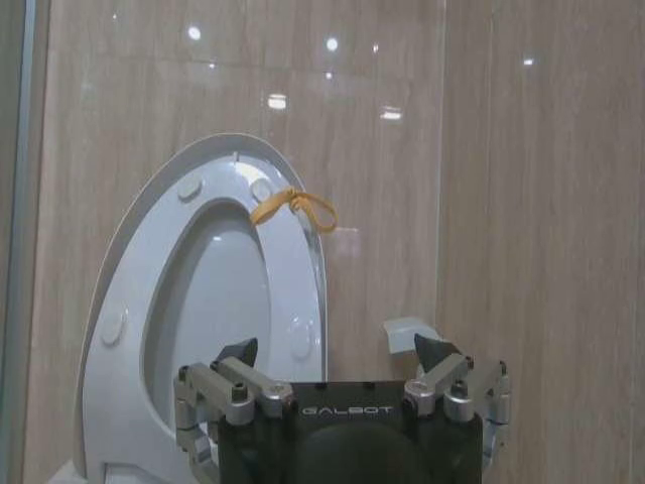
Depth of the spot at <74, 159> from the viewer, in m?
0.726 metres.
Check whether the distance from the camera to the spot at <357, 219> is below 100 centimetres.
Yep.
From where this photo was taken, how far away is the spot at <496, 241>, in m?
0.467 metres.
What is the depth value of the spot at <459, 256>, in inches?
23.5 inches.
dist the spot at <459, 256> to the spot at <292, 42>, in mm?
505 millimetres.
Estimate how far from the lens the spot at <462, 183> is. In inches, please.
23.7 inches.
